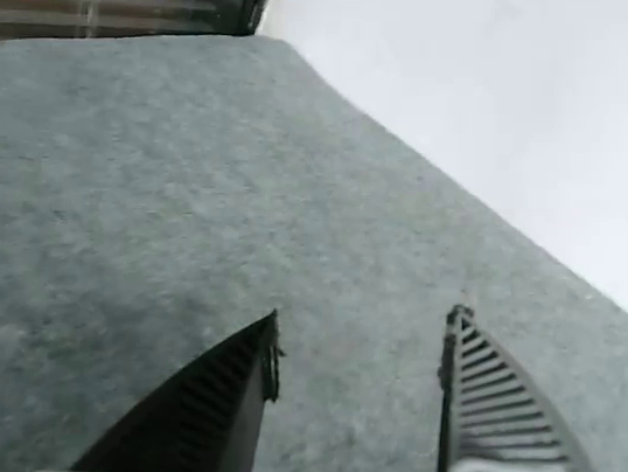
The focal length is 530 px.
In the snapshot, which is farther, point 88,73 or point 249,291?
point 88,73

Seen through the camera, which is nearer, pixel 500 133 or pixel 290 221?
pixel 290 221

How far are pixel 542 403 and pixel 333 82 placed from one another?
0.506 m

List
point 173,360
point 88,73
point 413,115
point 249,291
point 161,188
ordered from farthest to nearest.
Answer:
point 413,115 > point 88,73 > point 161,188 > point 249,291 > point 173,360

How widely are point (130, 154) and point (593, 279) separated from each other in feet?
1.267

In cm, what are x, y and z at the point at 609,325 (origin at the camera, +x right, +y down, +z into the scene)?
(23.3, 7.1, 41.8)

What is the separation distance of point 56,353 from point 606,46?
1.367ft

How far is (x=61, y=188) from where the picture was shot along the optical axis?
0.312m

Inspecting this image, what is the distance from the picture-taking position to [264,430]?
24.5 cm

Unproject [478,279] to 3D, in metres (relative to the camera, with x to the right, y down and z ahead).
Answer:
(0.124, 0.033, 0.398)

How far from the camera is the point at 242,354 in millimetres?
116

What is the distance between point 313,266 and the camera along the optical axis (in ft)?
1.120

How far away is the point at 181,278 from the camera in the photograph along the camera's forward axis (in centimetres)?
29.4

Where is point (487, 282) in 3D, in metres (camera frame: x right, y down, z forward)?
(0.131, 0.035, 0.400)

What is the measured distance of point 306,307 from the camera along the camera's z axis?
12.26 inches

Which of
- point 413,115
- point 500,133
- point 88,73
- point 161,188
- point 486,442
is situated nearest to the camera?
point 486,442

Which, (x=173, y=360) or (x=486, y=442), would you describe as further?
(x=173, y=360)

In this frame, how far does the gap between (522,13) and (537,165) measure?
0.122 metres

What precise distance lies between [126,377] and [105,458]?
6.68 inches

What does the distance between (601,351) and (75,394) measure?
1.160ft

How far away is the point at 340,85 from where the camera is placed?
0.555 metres

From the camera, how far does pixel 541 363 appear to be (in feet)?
1.157

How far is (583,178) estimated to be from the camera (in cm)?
43.4
